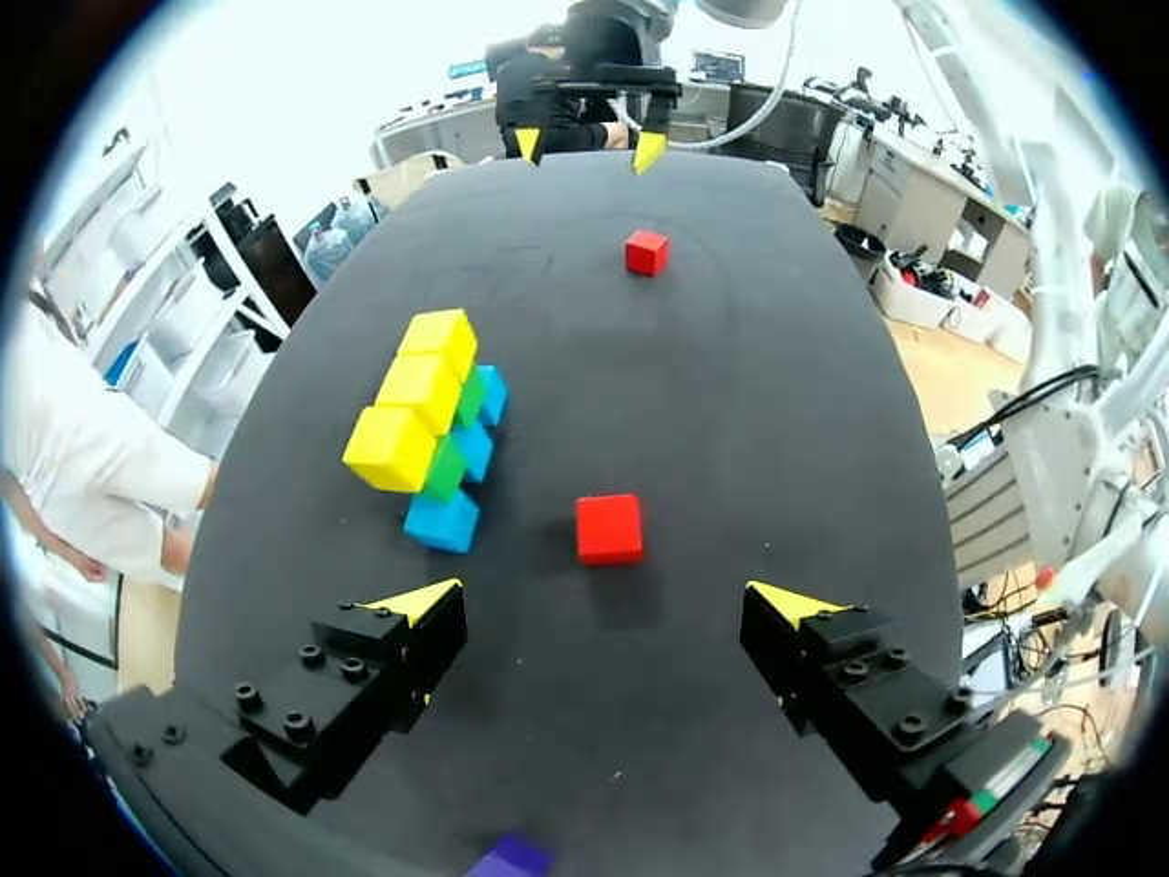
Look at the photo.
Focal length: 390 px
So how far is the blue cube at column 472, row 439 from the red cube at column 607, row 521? 9.6 cm
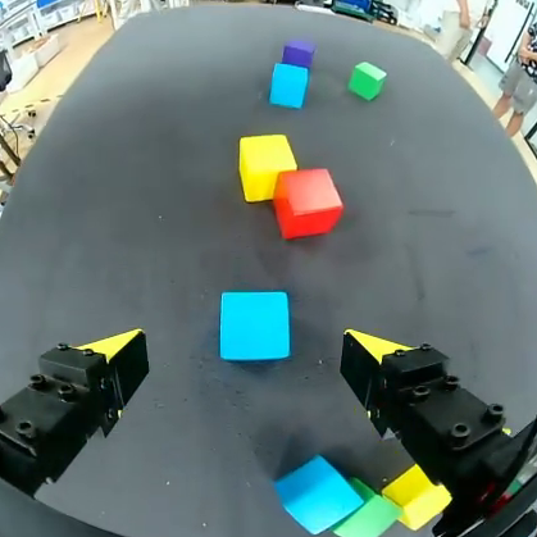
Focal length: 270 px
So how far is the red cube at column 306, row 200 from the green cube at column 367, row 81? 19.2 cm
